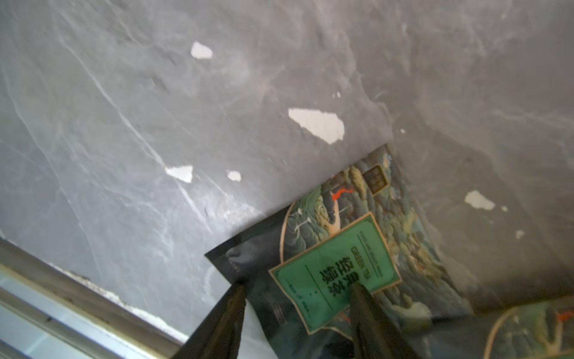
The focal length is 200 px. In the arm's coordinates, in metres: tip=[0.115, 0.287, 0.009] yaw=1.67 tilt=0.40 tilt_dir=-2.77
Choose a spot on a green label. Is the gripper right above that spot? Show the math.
Green label: at (315, 277)
Where the gripper would land: (294, 295)
Gap right in the picture ≈ 0.010 m
Gap up in the picture ≈ 0.009 m
Picture right, in the arm's axes = (cos(yaw), sin(yaw)) = (cos(1.67), sin(1.67)) = (-0.099, 0.995)
Picture up, in the arm's axes = (-sin(yaw), cos(yaw)) = (-0.995, -0.099)
Move = gap right * picture right + gap up * picture up = 0.010 * (-0.099, 0.995) + 0.009 * (-0.995, -0.099) = (-0.010, 0.009) m
Goal = tip + move = (0.115, 0.287) + (-0.010, 0.009) = (0.105, 0.296) m
Length of the move = sqrt((-0.010)^2 + 0.009^2) = 0.013 m
Lined up (within 0.02 m)? 0.013 < 0.02, so yes
